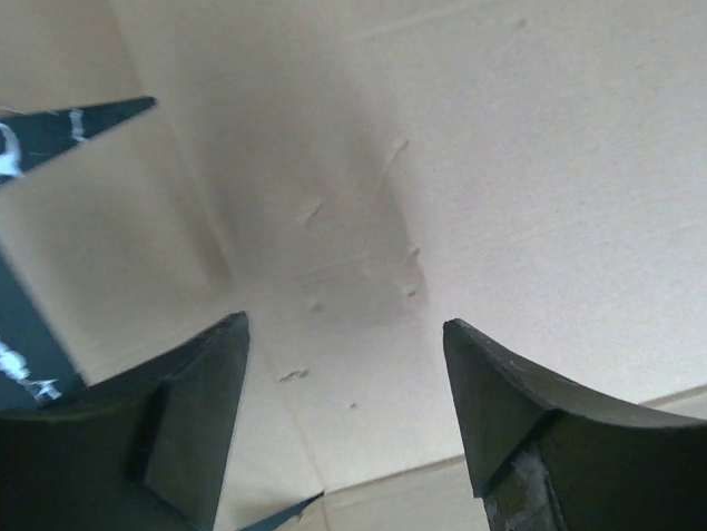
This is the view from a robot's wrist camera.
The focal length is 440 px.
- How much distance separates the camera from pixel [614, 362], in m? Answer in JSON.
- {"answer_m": 0.197}
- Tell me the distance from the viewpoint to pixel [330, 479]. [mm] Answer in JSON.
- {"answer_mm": 203}
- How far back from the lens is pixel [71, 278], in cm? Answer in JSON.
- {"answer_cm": 15.7}
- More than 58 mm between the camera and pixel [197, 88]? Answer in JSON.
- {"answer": true}
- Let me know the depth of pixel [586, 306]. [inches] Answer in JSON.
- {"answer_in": 7.3}
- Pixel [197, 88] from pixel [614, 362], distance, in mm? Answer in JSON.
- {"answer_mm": 206}
